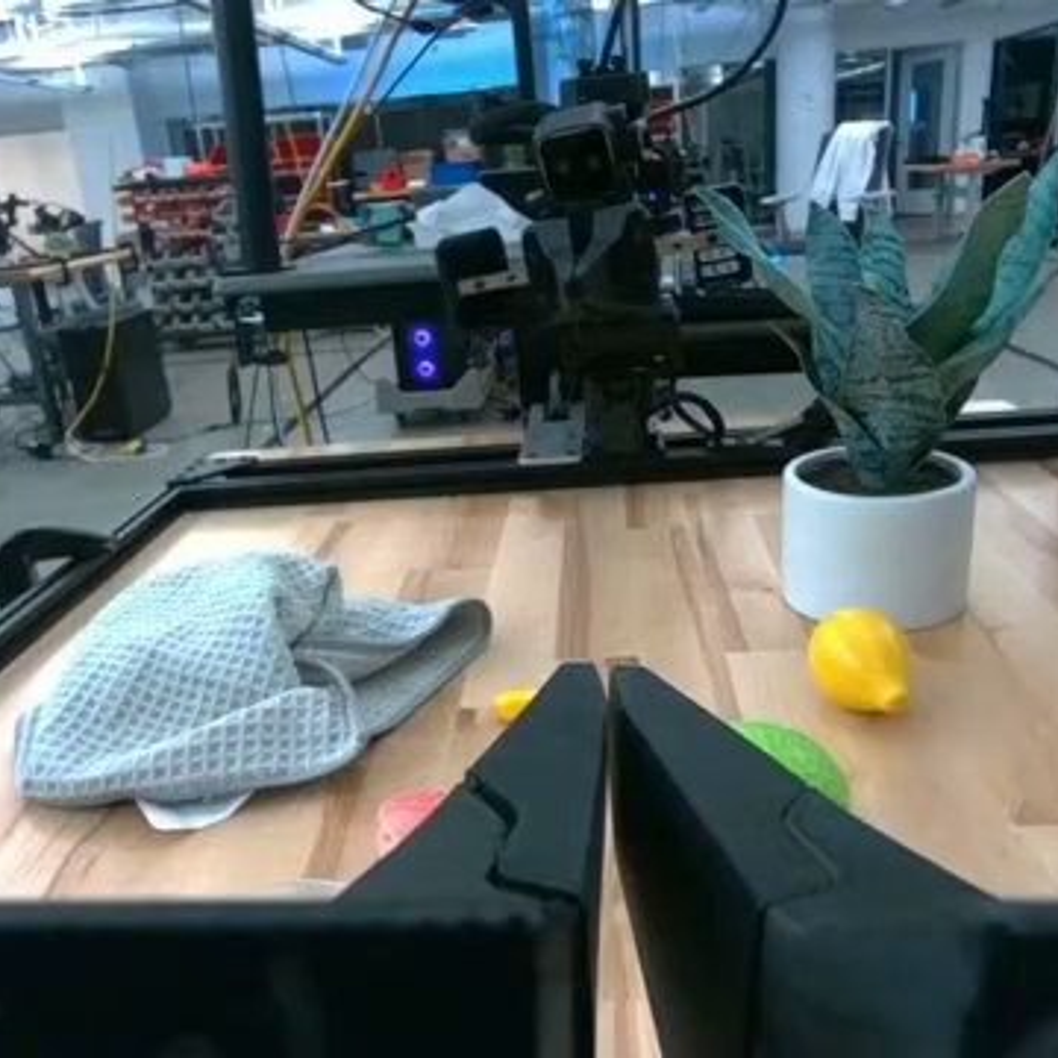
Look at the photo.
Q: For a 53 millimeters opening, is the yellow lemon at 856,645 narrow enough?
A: yes
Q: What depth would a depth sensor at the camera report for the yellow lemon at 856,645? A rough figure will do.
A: Somewhere near 419 millimeters.
